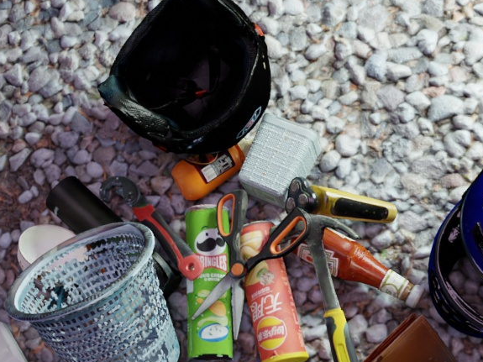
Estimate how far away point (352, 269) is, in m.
1.106
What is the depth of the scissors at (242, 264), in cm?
111.6
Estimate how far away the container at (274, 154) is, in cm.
118.5
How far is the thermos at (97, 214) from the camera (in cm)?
120.5
